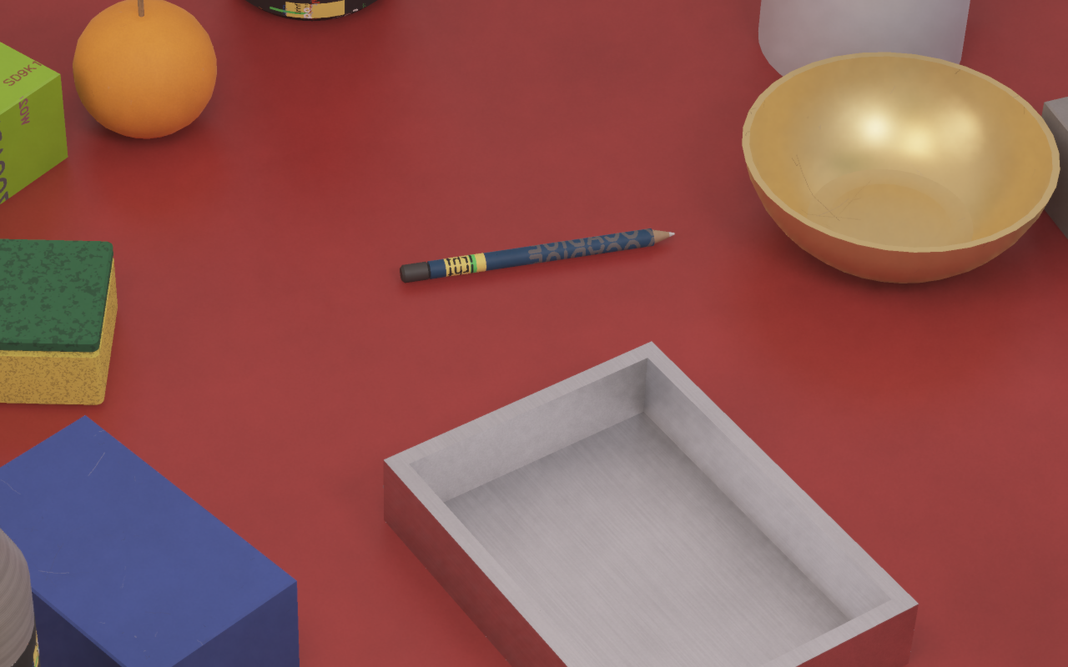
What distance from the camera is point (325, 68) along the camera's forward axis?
1358 millimetres

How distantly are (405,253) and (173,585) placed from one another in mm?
252

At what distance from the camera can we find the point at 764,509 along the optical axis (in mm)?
1145

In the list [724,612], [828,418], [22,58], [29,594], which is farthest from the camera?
[22,58]

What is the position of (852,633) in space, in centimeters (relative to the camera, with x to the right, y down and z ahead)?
(11.1, 10.5, 107.9)

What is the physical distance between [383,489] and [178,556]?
0.396 ft

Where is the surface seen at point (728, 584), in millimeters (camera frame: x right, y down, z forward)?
(71, 92, 1133)

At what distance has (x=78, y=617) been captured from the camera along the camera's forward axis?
1.05 metres

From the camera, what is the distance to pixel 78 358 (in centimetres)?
117.7

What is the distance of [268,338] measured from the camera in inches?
48.34

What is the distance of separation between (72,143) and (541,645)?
1.192 ft

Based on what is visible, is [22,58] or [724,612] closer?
[724,612]

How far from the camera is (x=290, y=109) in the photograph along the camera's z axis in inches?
52.59

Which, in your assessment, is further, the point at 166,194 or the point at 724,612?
the point at 166,194

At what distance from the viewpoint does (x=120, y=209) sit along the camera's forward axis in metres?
1.28

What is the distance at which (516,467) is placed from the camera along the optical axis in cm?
117.3

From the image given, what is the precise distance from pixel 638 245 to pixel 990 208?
14.8cm
